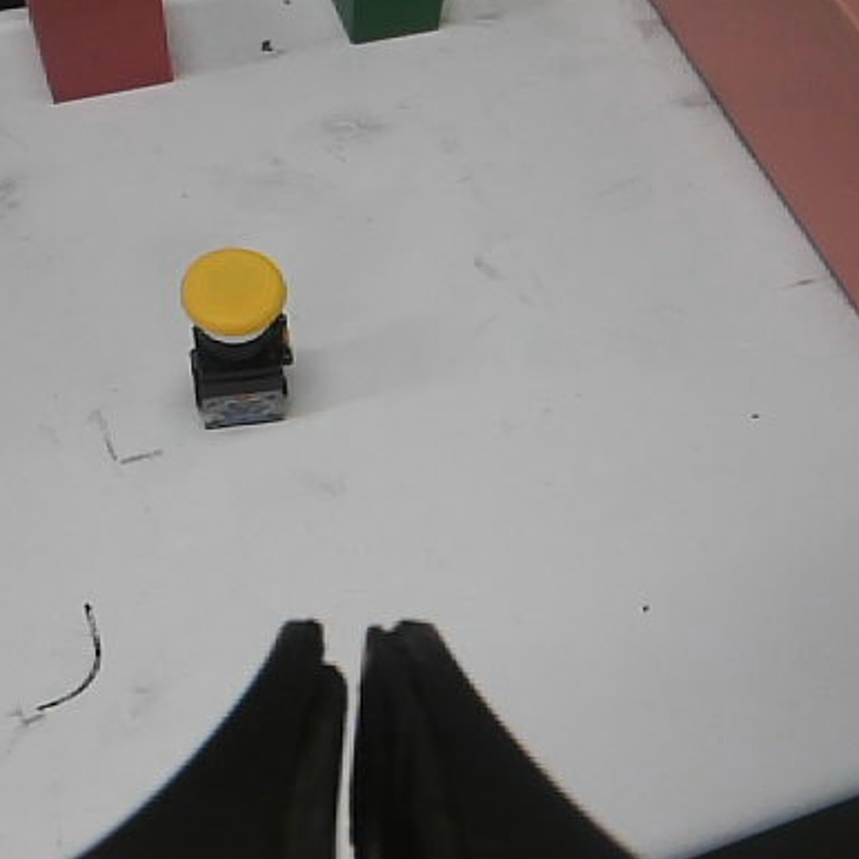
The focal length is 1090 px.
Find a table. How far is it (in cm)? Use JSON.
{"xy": [590, 521], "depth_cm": 43.6}
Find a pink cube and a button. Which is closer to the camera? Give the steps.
Pink cube: pixel (99, 27), depth ≈ 49.9 cm
Button: pixel (239, 332), depth ≈ 38.7 cm
Comparison: 38.7 < 49.9
Closer: button
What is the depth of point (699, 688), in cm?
40.4
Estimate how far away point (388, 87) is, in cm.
54.9
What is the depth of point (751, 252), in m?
0.509
